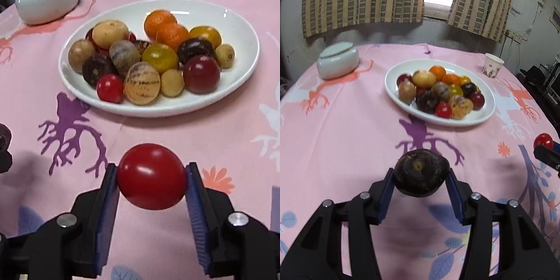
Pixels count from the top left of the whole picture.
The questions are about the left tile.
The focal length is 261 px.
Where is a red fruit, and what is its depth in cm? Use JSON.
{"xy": [152, 176], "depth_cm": 10.6}
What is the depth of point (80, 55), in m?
0.302
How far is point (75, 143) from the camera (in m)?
0.258
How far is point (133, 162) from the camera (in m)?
0.109
